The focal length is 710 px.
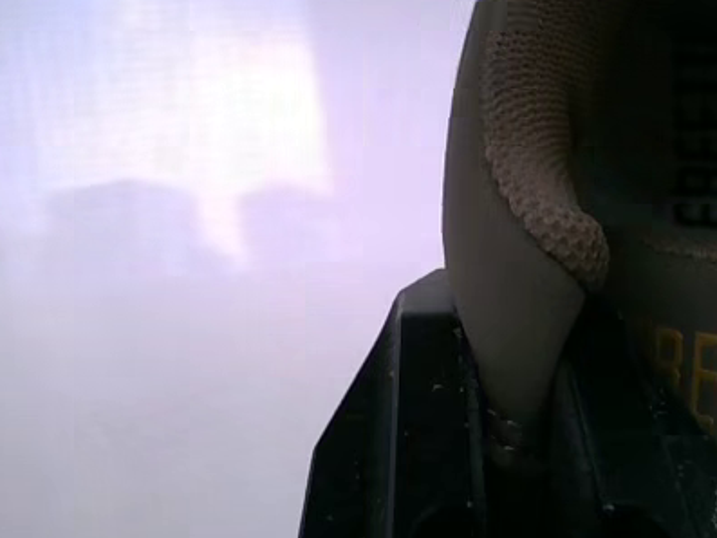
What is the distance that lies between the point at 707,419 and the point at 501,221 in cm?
3.6

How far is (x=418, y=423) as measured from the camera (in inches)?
2.48

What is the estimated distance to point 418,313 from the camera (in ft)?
0.24

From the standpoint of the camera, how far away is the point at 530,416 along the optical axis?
69 mm

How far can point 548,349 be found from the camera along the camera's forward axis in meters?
0.07

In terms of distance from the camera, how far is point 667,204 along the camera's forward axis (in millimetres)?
93

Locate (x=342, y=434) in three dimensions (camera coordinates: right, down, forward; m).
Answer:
(-0.001, 0.015, 0.066)

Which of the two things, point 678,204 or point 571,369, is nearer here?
point 571,369

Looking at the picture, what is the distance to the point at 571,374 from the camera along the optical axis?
0.07m

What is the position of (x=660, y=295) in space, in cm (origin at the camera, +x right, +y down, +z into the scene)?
(3.5, 0.3, 7.9)

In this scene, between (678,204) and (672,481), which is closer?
(672,481)

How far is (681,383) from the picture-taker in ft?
0.26

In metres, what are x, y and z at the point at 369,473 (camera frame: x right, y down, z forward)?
(0.001, 0.018, 0.063)

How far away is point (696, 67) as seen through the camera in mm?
91

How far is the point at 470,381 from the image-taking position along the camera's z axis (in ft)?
0.22

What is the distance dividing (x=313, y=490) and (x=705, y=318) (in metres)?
0.05

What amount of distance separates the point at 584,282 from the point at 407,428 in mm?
21

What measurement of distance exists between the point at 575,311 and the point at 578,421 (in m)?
0.01
